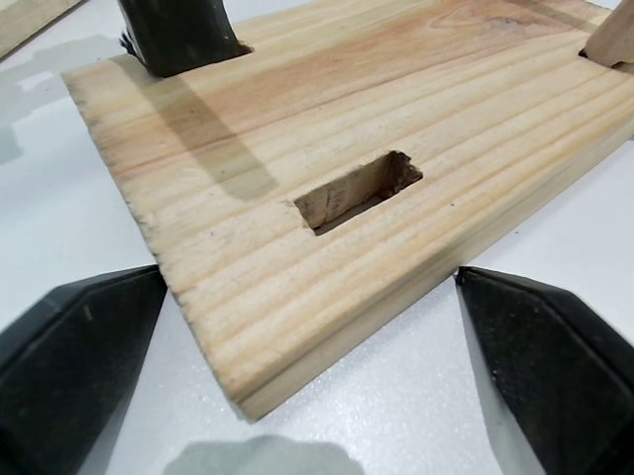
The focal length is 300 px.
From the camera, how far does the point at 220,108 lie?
0.10 meters

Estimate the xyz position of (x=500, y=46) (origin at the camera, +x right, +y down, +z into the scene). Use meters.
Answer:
(0.076, -0.086, 0.123)

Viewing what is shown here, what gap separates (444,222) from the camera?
8.1cm

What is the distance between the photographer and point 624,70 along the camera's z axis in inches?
4.53

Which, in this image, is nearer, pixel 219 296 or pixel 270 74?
pixel 219 296

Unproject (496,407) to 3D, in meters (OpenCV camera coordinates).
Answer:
(0.051, 0.043, 0.084)

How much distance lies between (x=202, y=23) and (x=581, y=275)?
0.542 feet

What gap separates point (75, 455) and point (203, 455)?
0.091 feet

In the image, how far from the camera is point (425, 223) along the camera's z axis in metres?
0.08

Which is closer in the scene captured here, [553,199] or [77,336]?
[77,336]

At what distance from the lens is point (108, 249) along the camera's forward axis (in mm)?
108

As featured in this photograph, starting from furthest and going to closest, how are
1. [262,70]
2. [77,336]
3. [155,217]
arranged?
1. [262,70]
2. [155,217]
3. [77,336]

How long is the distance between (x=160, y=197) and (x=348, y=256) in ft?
0.19

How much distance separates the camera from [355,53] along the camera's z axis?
4.65 inches

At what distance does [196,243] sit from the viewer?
0.261 feet

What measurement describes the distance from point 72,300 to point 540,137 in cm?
13.7

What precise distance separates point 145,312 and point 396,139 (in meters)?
0.09

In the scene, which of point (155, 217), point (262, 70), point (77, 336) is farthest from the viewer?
point (262, 70)

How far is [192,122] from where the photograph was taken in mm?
93

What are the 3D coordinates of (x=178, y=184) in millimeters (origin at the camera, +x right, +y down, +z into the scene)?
(-40, -21, 89)

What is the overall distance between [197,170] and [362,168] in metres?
0.04

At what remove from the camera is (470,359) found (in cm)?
9.1

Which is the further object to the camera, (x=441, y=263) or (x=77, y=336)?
(x=441, y=263)
